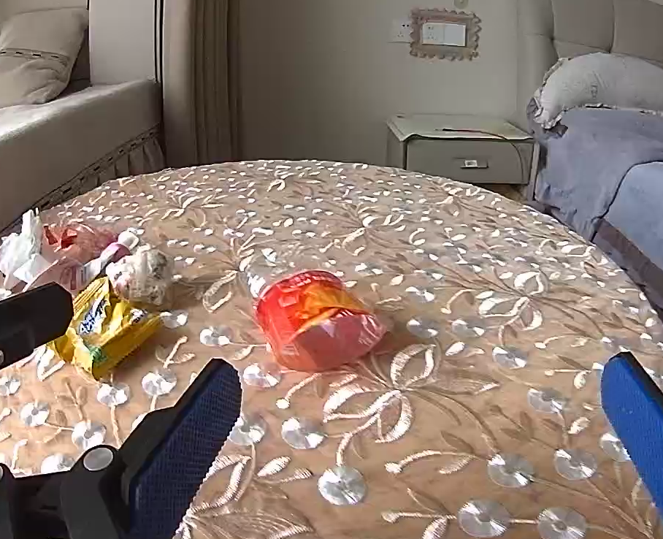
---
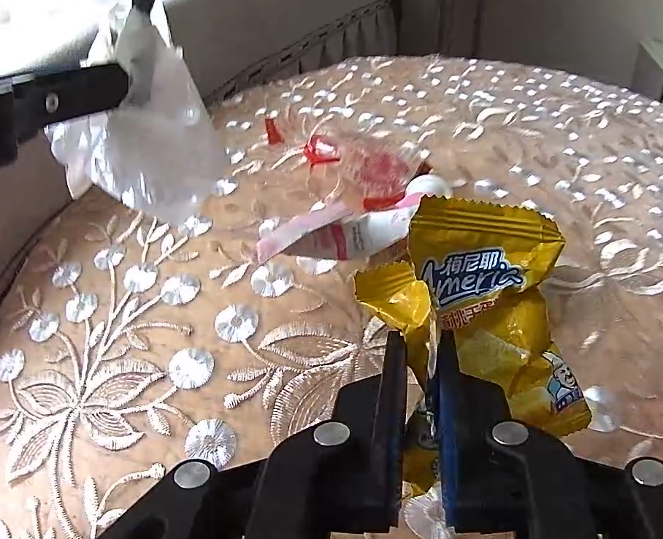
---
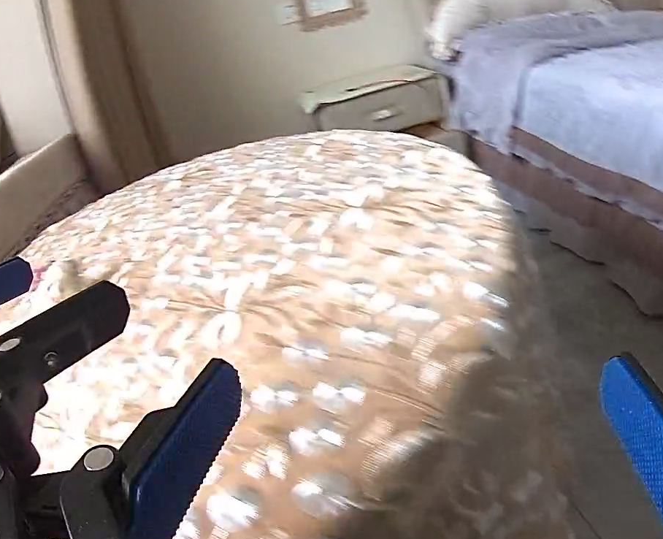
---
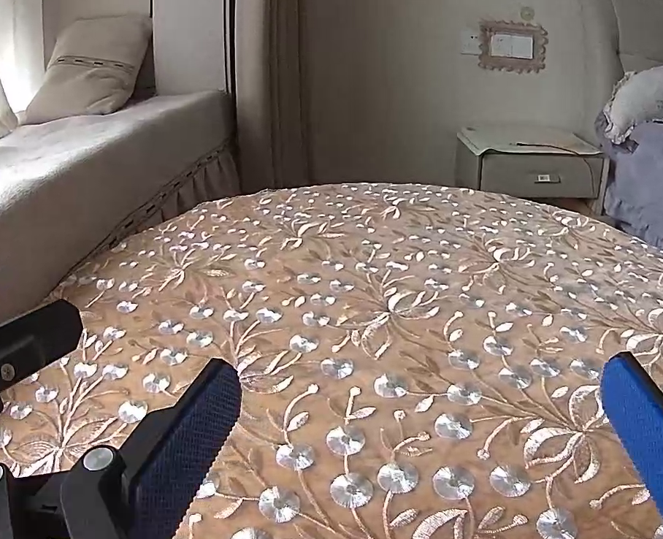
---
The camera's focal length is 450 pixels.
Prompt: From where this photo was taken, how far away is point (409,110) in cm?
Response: Seen from the camera, point (409,110) lies at a depth of 159.1cm.

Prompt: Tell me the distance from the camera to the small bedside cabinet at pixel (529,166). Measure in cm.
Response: The small bedside cabinet at pixel (529,166) has a depth from the camera of 130.5cm.

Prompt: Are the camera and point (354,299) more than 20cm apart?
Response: yep

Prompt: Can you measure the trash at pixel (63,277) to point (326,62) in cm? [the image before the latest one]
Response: The estimated distance from point (326,62) to the trash at pixel (63,277) is 150.9cm.

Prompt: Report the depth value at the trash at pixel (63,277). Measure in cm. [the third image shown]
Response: Measured from the camera, the trash at pixel (63,277) is 40.0cm away.

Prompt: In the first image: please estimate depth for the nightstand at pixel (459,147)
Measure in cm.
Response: As far as I can tell, the nightstand at pixel (459,147) is 135.8cm from the camera.

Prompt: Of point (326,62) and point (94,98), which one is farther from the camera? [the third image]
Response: Looking at point (94,98) and point (326,62), the one further back is point (326,62).

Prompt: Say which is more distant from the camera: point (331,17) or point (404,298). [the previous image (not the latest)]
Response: Measured from the camera, the farther of point (331,17) and point (404,298) is point (331,17).

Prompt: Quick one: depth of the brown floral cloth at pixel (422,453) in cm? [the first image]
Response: The picture puts the brown floral cloth at pixel (422,453) at a depth of 22.8cm.

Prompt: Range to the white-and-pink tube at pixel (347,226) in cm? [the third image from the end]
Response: The range from the camera to the white-and-pink tube at pixel (347,226) is 25.0cm.

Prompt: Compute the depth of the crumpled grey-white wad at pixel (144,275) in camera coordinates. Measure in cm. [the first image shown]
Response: The camera sees the crumpled grey-white wad at pixel (144,275) at a depth of 34.4cm.

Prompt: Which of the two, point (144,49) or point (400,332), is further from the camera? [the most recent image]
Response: Seen from the camera, of point (144,49) and point (400,332) the further one is point (144,49).

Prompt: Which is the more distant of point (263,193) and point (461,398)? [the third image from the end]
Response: Of point (263,193) and point (461,398), the one farther from the camera is point (263,193).

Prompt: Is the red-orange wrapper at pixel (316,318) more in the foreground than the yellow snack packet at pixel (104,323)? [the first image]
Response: yep

